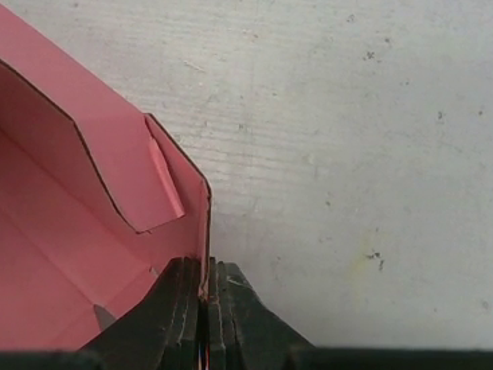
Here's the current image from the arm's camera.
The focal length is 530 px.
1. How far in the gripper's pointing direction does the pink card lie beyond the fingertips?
Roughly 0.042m ahead of the tips.
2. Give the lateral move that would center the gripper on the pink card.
From here, 0.072m to the left.
